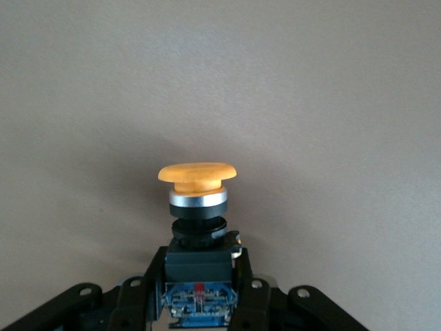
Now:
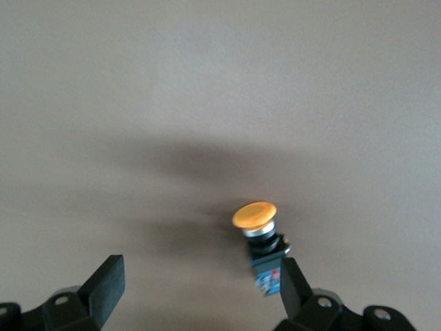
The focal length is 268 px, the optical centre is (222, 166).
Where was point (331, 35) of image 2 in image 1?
out of view
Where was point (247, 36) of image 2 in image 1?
out of view
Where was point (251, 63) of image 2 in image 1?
out of view
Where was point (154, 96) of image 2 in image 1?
out of view
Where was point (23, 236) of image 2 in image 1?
out of view
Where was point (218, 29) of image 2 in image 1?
out of view
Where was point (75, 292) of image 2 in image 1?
on the gripper
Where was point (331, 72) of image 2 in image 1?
[385, 9]
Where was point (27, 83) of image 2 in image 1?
out of view
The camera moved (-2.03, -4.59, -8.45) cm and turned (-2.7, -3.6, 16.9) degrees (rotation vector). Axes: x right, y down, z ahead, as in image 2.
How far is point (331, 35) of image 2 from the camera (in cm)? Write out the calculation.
Same point in image 1: out of view, so can't triangulate
Depth by eye ≈ 23.0 cm
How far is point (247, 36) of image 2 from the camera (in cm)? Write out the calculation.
Same point in image 1: out of view, so can't triangulate
Depth by eye ≈ 22.9 cm
